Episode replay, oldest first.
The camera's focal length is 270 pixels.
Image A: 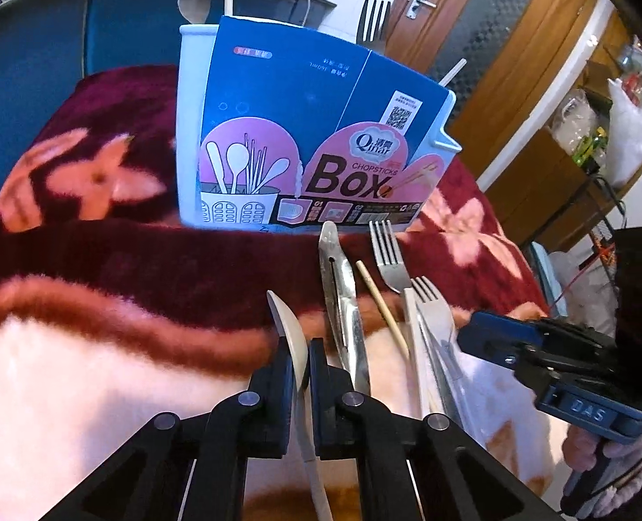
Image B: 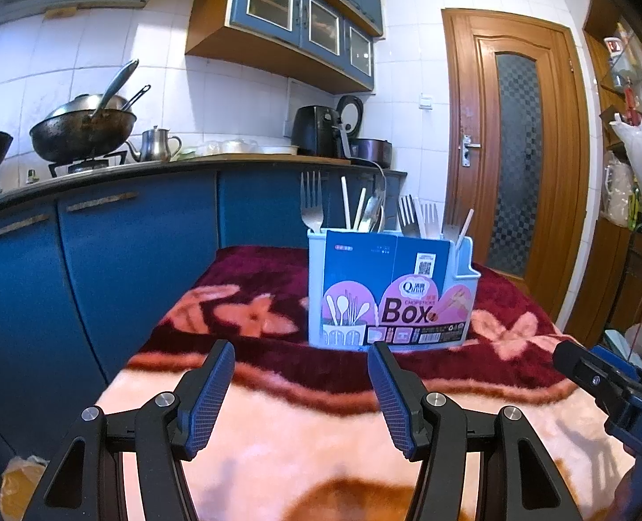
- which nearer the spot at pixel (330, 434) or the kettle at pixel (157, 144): the spot at pixel (330, 434)
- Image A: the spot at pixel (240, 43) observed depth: 8.2 cm
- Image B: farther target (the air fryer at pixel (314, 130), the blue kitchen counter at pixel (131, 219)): the air fryer
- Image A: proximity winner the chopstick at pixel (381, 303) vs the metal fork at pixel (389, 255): the chopstick
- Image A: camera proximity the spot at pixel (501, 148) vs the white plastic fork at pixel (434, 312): the white plastic fork at pixel (434, 312)
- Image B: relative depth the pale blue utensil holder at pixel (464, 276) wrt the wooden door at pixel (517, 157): -86.3 cm
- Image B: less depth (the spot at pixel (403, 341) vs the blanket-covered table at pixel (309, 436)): the blanket-covered table at pixel (309, 436)
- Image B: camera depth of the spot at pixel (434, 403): 7.2 cm
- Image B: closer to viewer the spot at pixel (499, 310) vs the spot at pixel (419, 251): the spot at pixel (419, 251)
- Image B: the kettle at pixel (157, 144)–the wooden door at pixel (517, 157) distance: 167.7 cm
